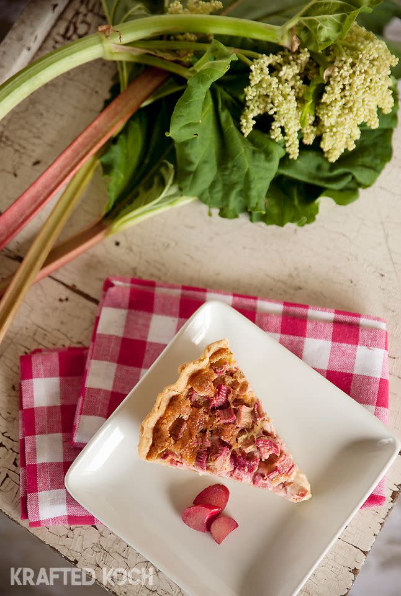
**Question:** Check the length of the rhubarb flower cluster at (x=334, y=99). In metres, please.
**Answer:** ~0.120m.

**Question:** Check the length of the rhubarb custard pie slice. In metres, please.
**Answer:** ~0.129m.

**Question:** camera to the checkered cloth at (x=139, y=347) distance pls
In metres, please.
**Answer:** ~0.634m.

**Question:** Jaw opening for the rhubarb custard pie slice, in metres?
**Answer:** ~0.073m.

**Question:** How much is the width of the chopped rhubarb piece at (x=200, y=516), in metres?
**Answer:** ~0.020m.

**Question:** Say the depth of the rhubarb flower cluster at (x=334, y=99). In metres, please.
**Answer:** ~0.580m.

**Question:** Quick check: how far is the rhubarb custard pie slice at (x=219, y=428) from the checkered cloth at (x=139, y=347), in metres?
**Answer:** ~0.102m.

